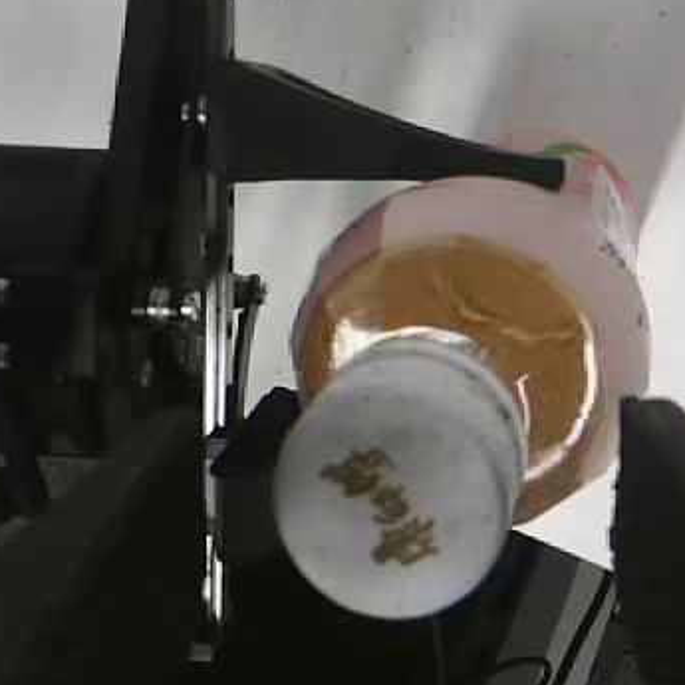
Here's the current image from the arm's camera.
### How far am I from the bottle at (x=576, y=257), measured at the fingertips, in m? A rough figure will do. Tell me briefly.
Distance from the claw tips to the bottle at (x=576, y=257) is estimated at 0.05 meters.

